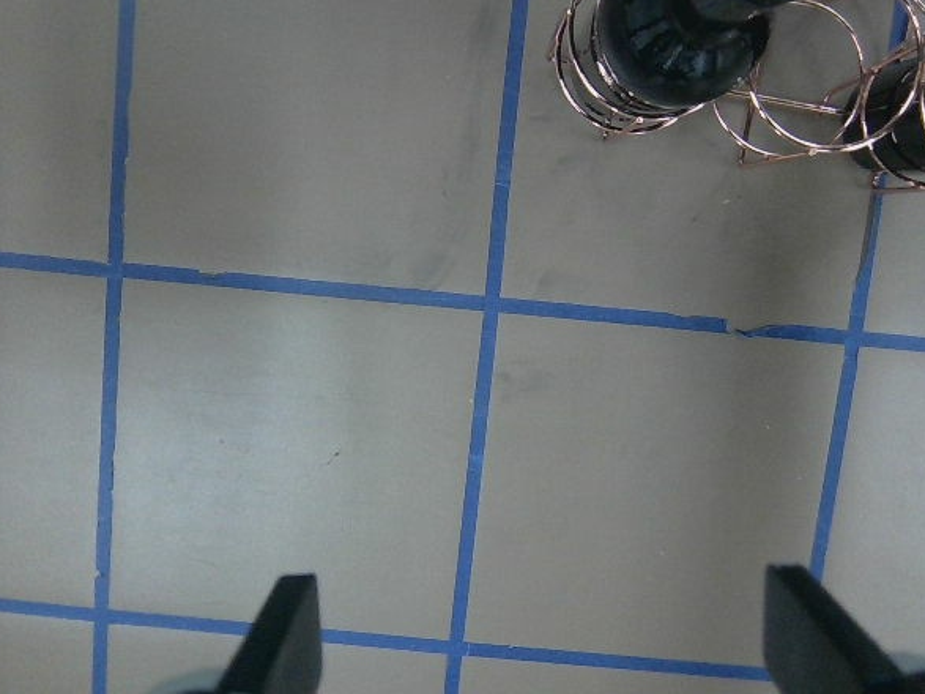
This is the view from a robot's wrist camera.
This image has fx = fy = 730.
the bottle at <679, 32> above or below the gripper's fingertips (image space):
above
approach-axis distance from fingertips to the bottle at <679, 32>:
13.3 cm
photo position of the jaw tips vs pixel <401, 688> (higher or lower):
higher
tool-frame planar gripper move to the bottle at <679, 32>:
6.3 cm to the right, 15.5 cm up
